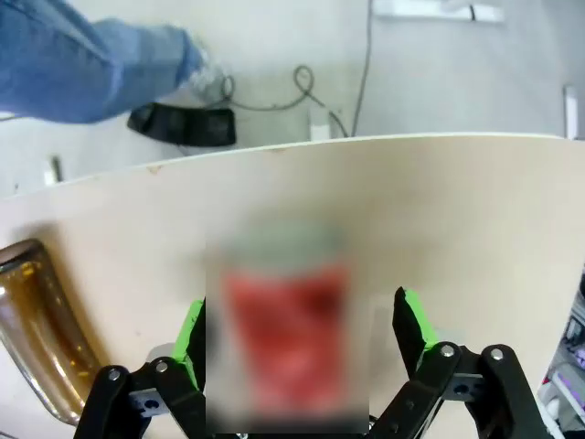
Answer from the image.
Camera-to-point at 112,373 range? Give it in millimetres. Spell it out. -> eighty-five millimetres
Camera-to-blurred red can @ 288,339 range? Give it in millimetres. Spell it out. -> one hundred nine millimetres
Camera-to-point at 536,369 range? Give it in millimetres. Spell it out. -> one hundred seventy-two millimetres
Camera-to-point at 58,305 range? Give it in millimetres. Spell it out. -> one hundred forty-four millimetres
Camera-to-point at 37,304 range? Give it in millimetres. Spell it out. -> one hundred thirty-four millimetres
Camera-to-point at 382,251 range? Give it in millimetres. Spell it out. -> one hundred thirty-eight millimetres
